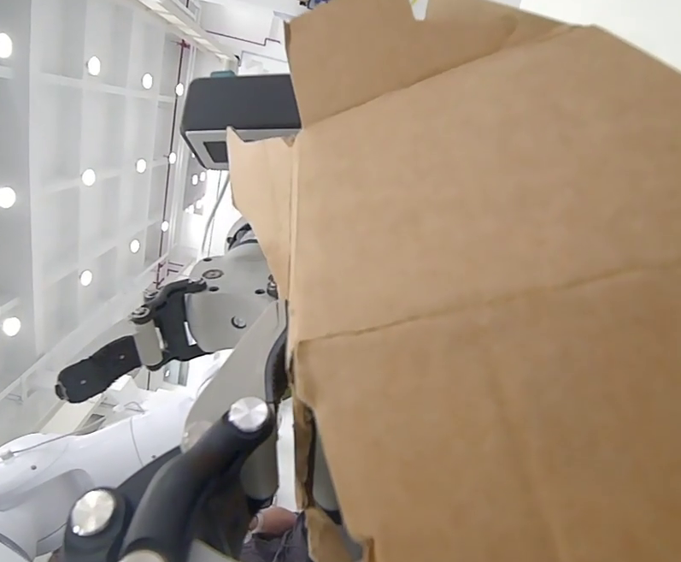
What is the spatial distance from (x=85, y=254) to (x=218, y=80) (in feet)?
22.018

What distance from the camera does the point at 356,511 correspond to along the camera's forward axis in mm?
56

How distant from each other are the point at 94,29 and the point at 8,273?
343.5cm

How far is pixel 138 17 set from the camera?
20.131 ft

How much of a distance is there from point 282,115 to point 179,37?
8.813 meters

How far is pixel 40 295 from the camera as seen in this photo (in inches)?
197.43

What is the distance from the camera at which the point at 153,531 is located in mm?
57

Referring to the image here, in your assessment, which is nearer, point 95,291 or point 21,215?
point 21,215

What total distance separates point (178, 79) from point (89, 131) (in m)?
2.673

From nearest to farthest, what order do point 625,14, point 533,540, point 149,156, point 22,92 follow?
point 533,540 → point 625,14 → point 22,92 → point 149,156

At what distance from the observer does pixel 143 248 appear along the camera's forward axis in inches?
276.19

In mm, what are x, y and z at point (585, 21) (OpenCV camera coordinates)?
(224, -237, 373)

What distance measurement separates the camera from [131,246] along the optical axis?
670.2 cm

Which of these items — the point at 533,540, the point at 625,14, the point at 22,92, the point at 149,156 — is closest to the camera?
the point at 533,540

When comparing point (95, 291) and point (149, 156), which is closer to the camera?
point (95, 291)

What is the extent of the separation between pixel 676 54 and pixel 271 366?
13.35 inches

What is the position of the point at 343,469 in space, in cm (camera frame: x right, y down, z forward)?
(0.0, 2.8, 5.9)

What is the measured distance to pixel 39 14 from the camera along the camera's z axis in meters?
4.322

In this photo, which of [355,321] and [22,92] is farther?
[22,92]

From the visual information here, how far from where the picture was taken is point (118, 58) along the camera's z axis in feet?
19.108

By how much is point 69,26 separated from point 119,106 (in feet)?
4.165

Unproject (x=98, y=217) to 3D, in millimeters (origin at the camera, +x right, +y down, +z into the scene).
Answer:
(-3690, -978, 5904)

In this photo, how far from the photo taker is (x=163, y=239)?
295.25 inches
